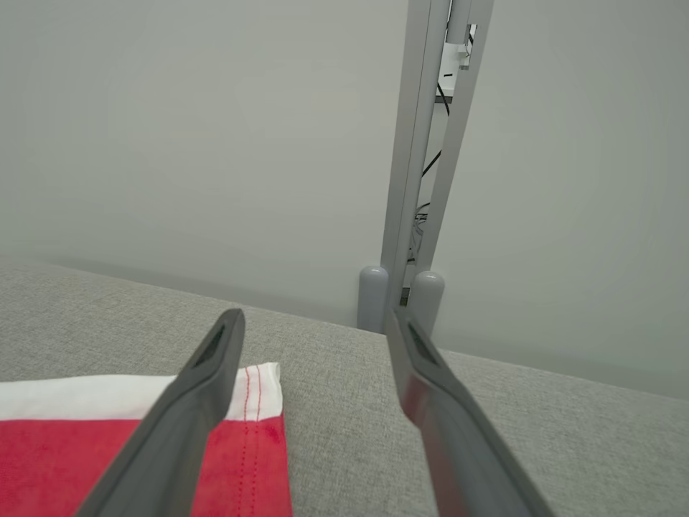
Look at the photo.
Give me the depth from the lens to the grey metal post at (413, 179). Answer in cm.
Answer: Roughly 41.0cm from the viewpoint.
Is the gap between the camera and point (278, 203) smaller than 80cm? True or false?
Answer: true
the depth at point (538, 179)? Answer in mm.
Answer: Estimated at 379mm.
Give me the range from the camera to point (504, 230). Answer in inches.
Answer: About 16.3in.
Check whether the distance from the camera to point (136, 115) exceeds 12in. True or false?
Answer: true
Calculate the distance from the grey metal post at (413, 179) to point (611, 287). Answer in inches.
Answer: Around 10.1in, point to point.
